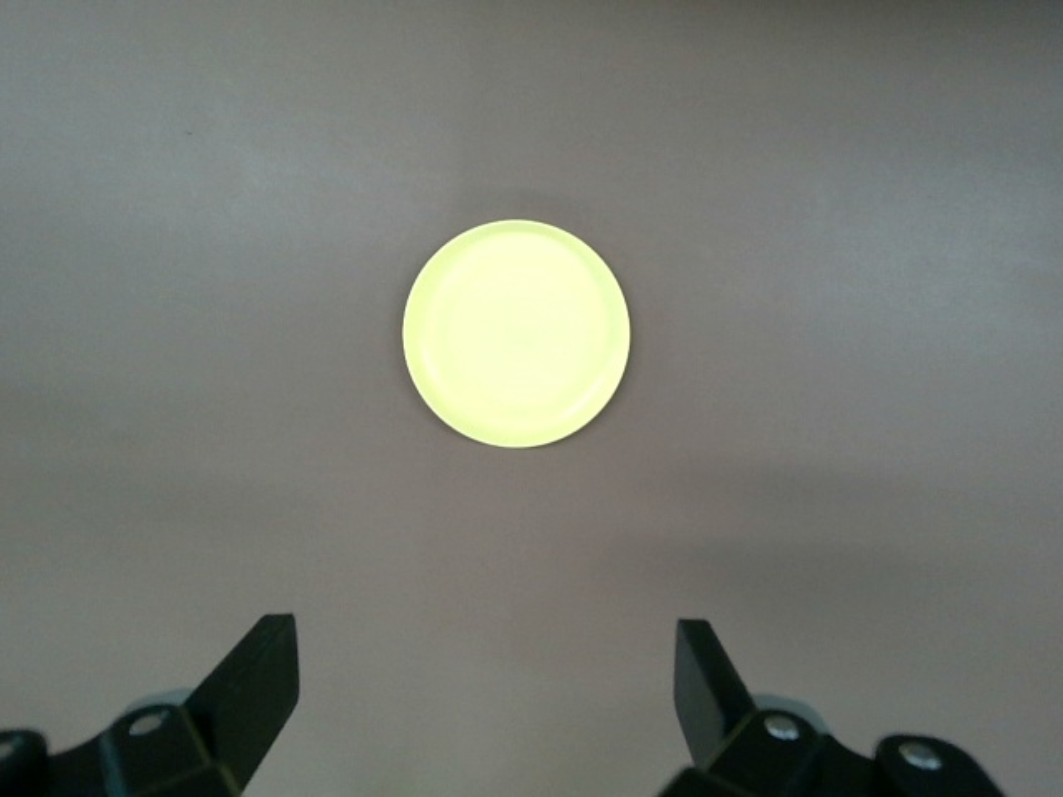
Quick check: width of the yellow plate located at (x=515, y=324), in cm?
Looks like 18.5 cm.
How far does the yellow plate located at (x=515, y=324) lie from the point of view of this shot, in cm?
Approximately 53.5 cm.
